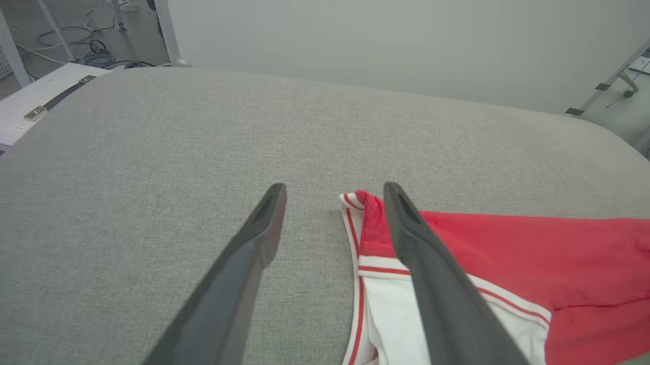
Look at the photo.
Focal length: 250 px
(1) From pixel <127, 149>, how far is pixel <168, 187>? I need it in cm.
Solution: roughly 7.9 cm
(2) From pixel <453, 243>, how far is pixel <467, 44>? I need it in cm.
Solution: roughly 57.8 cm
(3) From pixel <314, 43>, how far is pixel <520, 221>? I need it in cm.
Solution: roughly 55.5 cm
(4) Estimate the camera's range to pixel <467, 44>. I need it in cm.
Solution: 59.8 cm or so.
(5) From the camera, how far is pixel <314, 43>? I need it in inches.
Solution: That's 23.7 in.
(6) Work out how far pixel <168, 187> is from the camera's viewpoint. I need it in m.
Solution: Roughly 0.241 m.
